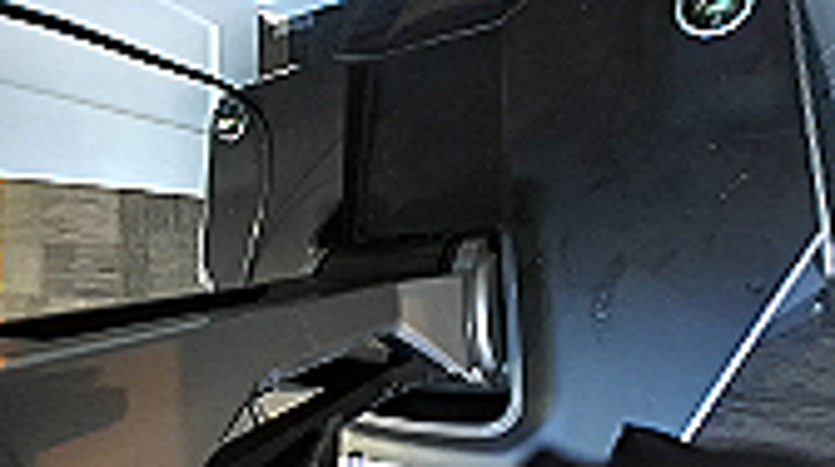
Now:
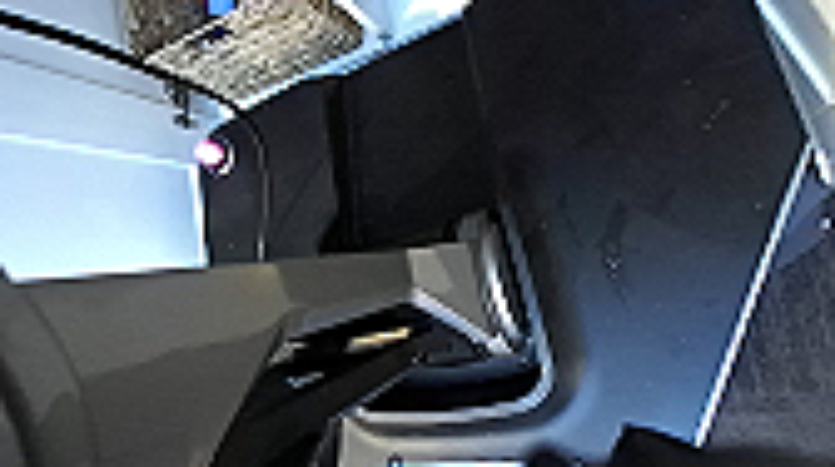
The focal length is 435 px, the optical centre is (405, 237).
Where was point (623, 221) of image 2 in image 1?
[621, 272]
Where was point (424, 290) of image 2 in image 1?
[411, 325]
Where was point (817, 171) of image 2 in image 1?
[821, 262]
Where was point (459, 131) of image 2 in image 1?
[477, 144]
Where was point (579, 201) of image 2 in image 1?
[581, 243]
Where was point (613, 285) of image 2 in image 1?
[597, 334]
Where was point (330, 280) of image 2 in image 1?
[321, 319]
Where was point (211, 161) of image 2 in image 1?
[220, 125]
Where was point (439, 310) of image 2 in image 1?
[424, 340]
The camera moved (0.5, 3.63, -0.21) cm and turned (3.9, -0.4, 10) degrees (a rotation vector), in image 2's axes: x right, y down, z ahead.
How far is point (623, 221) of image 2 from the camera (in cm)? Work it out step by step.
Same point in image 1: (621, 272)
Lens distortion: small
Without the rotation = (621, 272) rotated by (-3.9, 0.4, -10) degrees = (631, 263)
Disparity in y = 263 − 221 = 42 px
Pixels from centre = 263 − 237 = 26 px
Depth = (focal length × move down − pixels from centre × move ahead) / disparity = (435 × 3.63 − 26 × (-0.21)) / 42 = (1579.05 − (-5.46)) / 42 = 1584.51 / 42 = 37.7 cm
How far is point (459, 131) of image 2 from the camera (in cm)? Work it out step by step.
Same point in image 1: (477, 144)
Lens distortion: small
Without the rotation = (477, 144) rotated by (-3.9, 0.4, -10) degrees = (465, 163)
Disparity in y = 163 − 131 = 32 px
Pixels from centre = 163 − 237 = -74 px
Depth = (focal length × move down − pixels from centre × move ahead) / disparity = (435 × 3.63 − (-74) × (-0.21)) / 32 = (1579.05 − 15.54) / 32 = 1563.51 / 32 = 48.9 cm
